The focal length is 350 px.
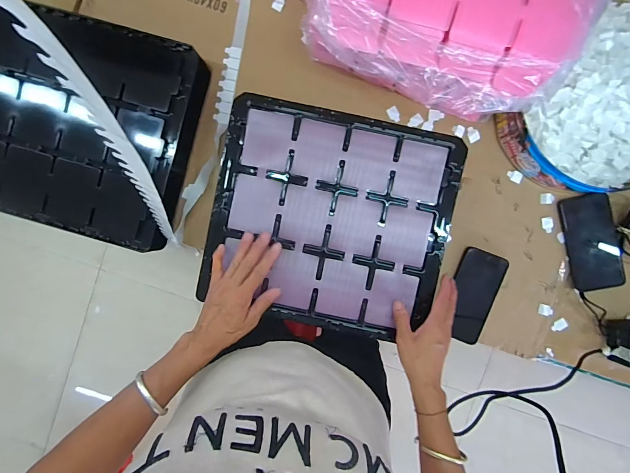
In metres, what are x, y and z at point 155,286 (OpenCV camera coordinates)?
(-0.677, 0.213, 1.519)

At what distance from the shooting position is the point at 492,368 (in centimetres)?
135.7

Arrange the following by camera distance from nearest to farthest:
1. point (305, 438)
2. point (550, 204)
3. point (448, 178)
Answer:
point (305, 438) → point (448, 178) → point (550, 204)

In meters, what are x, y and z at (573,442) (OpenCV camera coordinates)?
(1.067, 0.848, 1.458)

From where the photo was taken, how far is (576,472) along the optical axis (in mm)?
1475

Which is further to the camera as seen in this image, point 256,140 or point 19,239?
point 19,239

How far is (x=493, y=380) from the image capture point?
1.35 metres

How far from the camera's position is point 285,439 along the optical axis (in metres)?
0.29

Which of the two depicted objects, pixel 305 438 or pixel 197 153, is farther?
pixel 197 153

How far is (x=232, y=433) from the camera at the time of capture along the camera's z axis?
27.8 cm

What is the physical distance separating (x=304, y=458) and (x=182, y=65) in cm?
57.4

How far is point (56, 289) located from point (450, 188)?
1879 mm

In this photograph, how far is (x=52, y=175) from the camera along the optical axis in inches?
23.04

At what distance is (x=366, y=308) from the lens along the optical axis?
57.2 cm

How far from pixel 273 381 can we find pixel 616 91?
0.67 meters

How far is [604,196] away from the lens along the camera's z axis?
1.951 ft

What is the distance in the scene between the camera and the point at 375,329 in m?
0.57

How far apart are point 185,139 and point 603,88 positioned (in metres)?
0.68

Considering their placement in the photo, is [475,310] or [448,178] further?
[475,310]

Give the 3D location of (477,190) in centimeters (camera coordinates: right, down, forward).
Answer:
(29.6, -8.4, 64.0)

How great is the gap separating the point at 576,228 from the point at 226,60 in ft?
2.26

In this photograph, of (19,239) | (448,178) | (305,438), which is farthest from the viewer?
(19,239)

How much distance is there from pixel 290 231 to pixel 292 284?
0.09 meters
